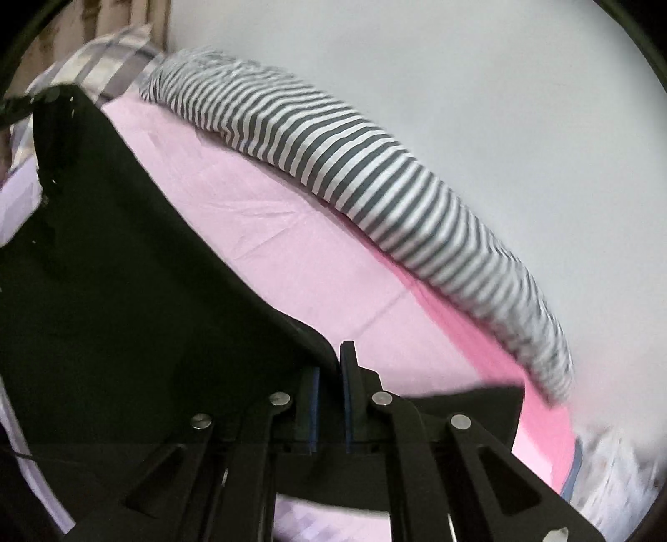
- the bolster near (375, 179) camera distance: 0.25 metres
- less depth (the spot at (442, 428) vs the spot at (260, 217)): The spot at (442, 428)
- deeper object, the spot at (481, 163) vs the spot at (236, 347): The spot at (481, 163)
